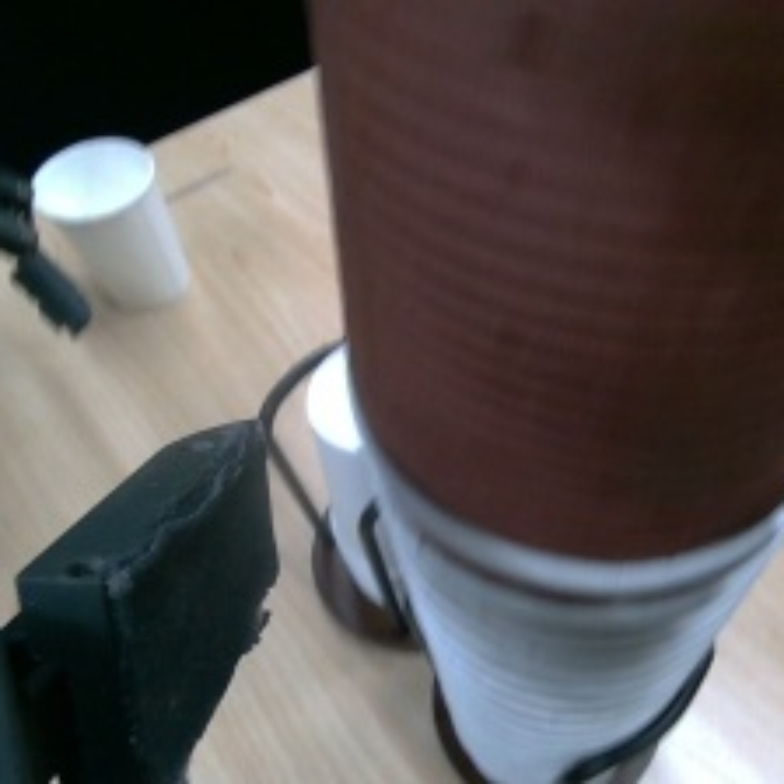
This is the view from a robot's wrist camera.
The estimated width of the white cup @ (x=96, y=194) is 65 millimeters.
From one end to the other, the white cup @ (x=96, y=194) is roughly 106 millimeters.
